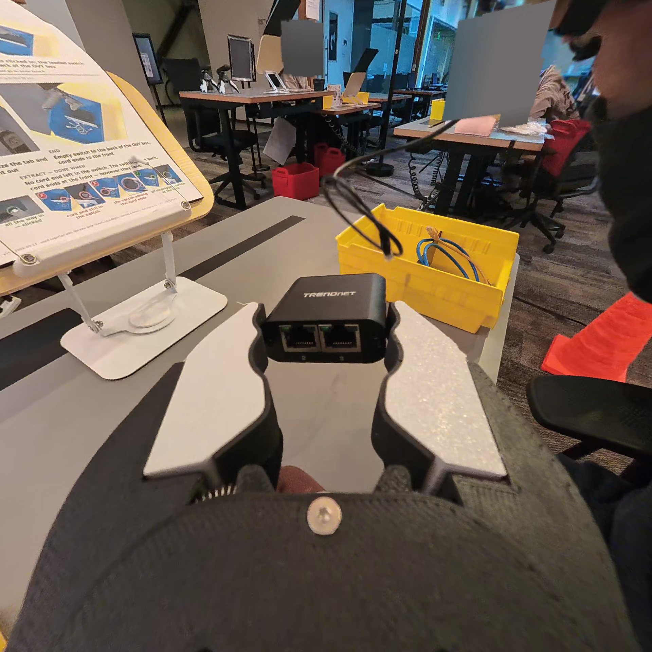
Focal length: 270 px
In terms of distance to the camera, between the instruction sheet seen at <88, 148> and the point at <374, 485> the larger belongs to the instruction sheet seen at <88, 148>.
In this image, the depth of the grey worktop seen at <106, 405> is roughly 0.357 m.
The small black switch seen at <326, 317> lies at roughly 0.108 m from the camera.
Comparing the point at <411, 133> and the white stand seen at <141, 331>, the smaller distance from the camera belongs to the white stand seen at <141, 331>.
